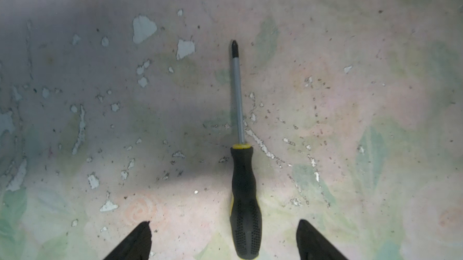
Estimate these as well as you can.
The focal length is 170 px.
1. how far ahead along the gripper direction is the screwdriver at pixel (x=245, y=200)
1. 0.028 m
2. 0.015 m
1.
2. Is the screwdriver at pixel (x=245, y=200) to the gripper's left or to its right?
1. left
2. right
2.
